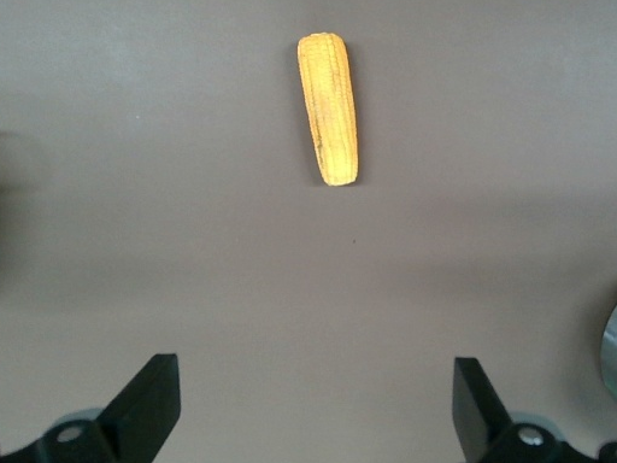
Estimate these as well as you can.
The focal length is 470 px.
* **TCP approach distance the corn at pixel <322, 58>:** 12 in.
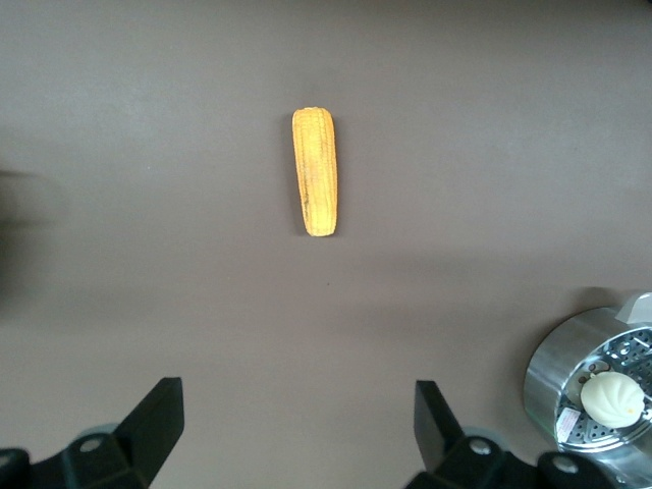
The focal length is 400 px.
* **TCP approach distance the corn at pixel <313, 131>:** 12 in.
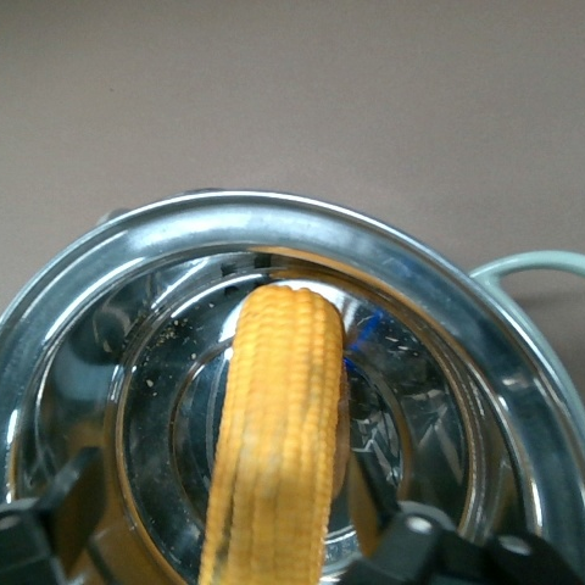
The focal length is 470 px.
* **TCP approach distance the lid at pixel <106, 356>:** 2 in.
